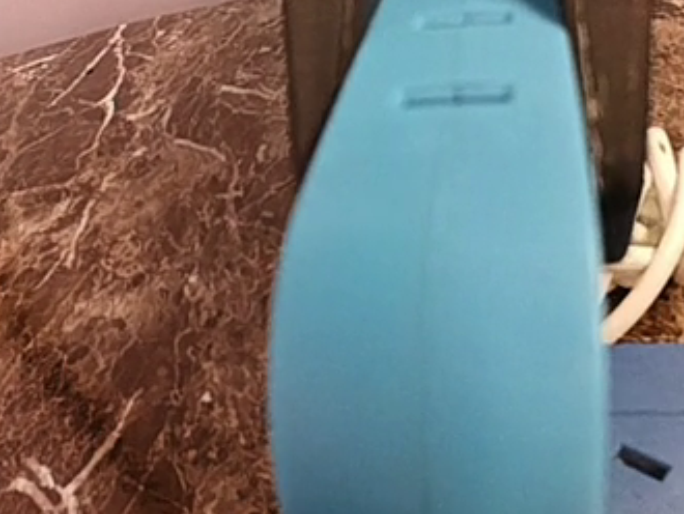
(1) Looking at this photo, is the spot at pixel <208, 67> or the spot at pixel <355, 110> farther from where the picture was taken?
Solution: the spot at pixel <208, 67>
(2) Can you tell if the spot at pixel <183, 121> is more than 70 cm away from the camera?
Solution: no
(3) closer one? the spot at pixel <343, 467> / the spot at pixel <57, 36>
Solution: the spot at pixel <343, 467>
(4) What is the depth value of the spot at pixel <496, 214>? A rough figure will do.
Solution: 4 cm
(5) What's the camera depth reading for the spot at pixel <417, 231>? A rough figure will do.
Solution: 4 cm
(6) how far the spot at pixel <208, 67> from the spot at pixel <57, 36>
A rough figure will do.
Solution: 27 cm
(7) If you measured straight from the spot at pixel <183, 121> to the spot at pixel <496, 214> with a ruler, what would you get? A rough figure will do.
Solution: 36 cm
